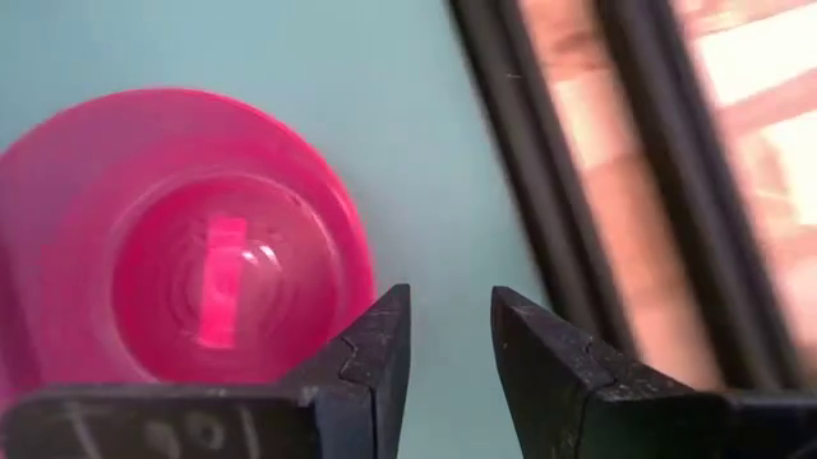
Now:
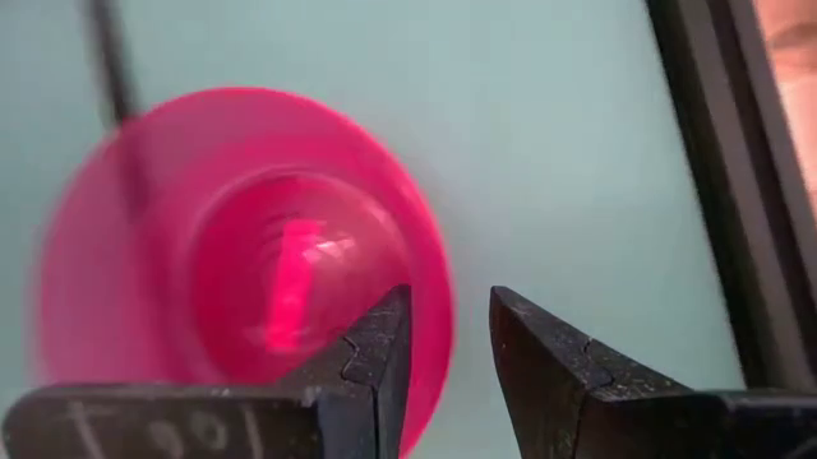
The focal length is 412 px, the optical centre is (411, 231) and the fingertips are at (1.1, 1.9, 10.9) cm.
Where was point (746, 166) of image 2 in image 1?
[536, 169]
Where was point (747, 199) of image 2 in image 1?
[541, 203]
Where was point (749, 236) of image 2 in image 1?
[549, 238]
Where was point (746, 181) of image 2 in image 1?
[538, 184]
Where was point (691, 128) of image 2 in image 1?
[499, 126]
